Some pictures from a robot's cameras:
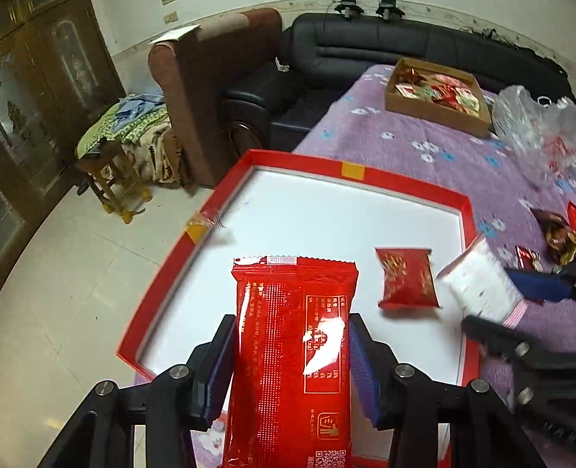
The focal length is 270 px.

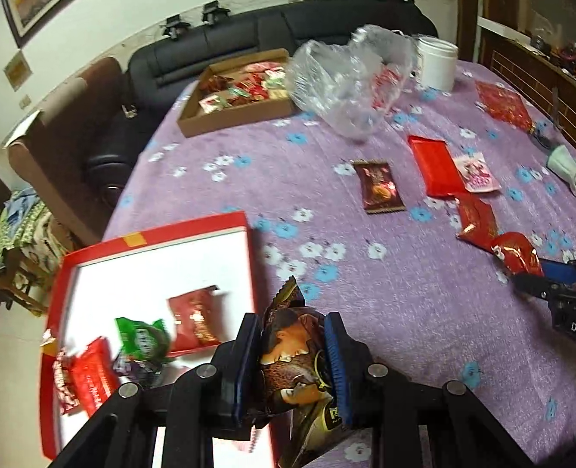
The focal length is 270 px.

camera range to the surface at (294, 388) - 0.079 m
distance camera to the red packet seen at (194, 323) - 0.192 m
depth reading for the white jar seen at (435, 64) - 0.376 m
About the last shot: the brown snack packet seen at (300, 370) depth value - 0.084 m
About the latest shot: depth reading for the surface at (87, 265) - 0.277 m
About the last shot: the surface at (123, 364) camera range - 0.173 m
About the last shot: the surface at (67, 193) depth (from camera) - 0.939 m
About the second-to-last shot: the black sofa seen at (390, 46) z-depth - 1.098 m
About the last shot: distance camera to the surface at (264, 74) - 0.509 m
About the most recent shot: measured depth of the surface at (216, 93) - 0.515 m
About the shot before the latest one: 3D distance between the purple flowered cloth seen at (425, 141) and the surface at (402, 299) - 0.284 m
